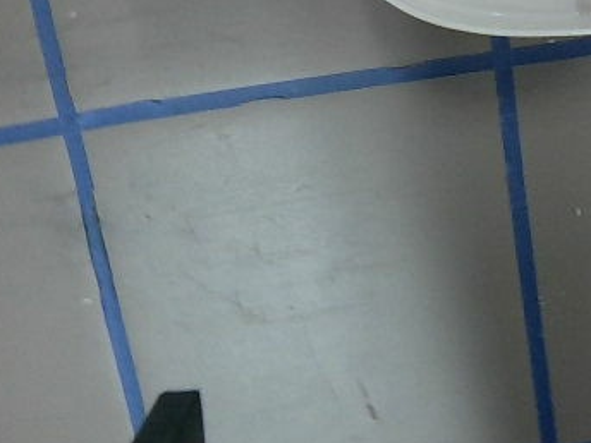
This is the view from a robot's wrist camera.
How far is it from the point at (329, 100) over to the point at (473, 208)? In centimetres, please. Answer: The distance is about 10.0cm.
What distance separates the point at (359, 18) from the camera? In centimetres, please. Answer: That's 42.4cm.
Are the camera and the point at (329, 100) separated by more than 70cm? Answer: No.
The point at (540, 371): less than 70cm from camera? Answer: Yes.
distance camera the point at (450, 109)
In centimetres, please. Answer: Approximately 43.1cm.
